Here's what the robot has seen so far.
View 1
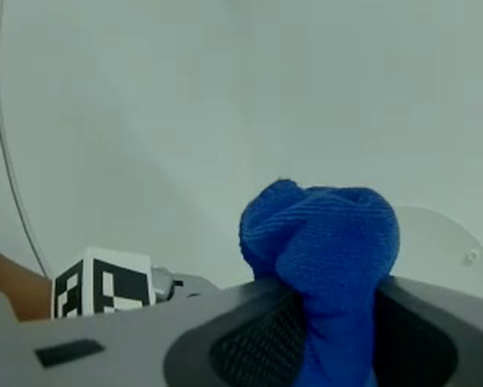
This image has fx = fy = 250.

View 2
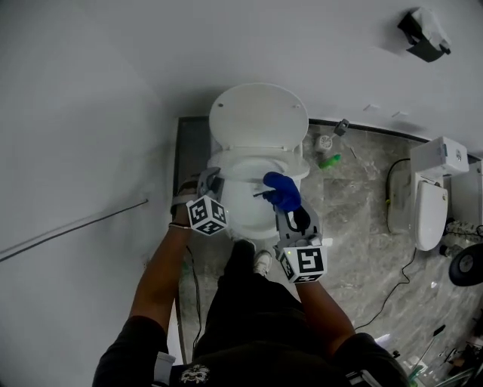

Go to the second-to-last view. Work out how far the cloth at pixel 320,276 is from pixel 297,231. ~1.8 cm.
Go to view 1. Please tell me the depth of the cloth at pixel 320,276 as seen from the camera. ~8.3 cm.
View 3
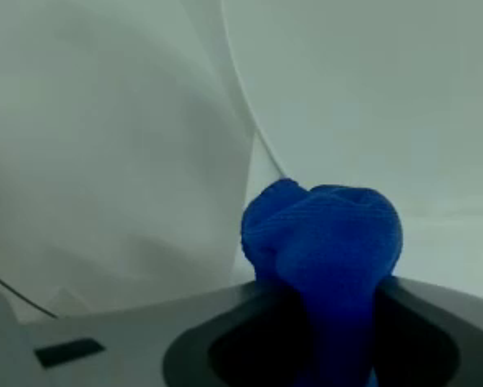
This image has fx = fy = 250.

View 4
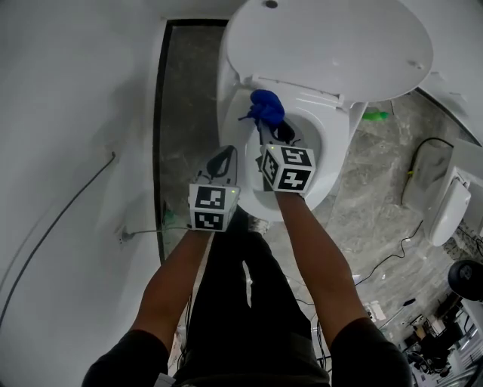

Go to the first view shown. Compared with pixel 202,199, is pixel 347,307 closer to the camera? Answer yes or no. Yes.
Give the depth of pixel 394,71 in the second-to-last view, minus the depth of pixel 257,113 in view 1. -75.4 cm.
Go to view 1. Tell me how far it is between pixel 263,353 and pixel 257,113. ~86.6 cm.
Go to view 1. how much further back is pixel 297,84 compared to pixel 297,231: ~63.6 cm.
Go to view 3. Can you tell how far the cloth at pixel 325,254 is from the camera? ~8.0 cm.
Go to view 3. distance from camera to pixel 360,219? ~7.7 cm.
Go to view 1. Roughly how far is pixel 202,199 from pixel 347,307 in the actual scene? ~75.3 cm.
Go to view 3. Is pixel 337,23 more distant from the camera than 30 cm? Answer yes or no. No.
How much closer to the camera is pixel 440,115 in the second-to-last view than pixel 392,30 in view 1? 36.1 cm.
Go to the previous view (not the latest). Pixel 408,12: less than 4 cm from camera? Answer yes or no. No.
